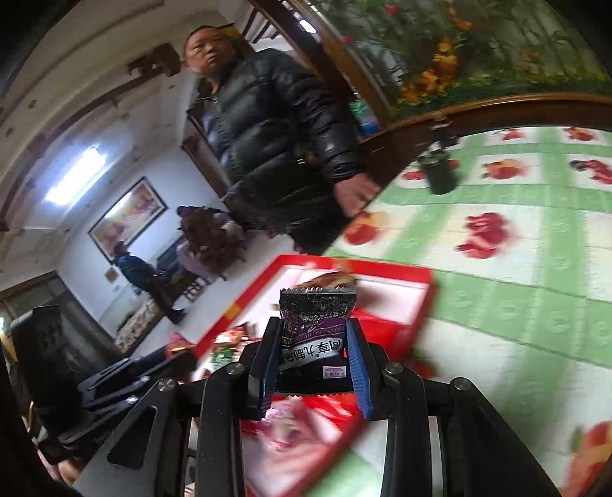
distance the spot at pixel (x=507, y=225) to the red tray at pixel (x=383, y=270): 6.6 inches
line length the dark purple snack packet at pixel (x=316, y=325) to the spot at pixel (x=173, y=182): 210.7 inches
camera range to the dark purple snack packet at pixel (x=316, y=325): 4.7 inches
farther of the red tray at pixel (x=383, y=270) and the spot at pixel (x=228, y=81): The spot at pixel (x=228, y=81)
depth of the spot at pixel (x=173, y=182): 165.8 inches
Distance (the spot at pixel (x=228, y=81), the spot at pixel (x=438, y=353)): 32.3 inches
